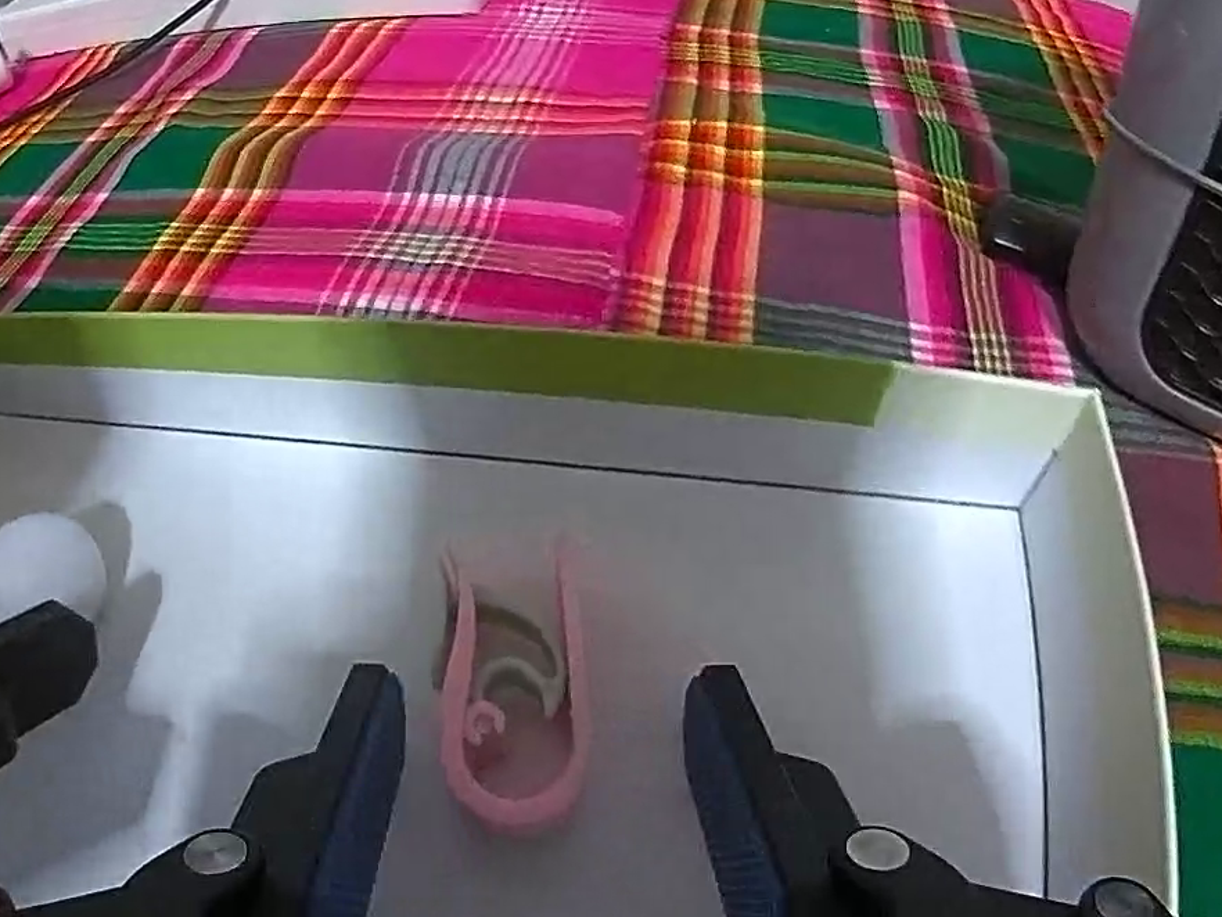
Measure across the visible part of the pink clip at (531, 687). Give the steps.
Actual size: about 2.0 cm
Edge pixels: (441, 687), (586, 687)
Apparent size = 586 - 441 = 145 px
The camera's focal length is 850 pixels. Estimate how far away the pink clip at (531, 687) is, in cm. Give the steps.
Depth = focal length * actual size / apparent size = 850 * 2.0 / 145 = 11.7 cm
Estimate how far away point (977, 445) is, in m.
0.129
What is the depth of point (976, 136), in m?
0.220
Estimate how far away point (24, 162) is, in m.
0.258
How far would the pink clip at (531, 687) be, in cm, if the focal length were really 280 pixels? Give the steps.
Depth = focal length * actual size / apparent size = 280 * 2.0 / 145 = 3.9 cm
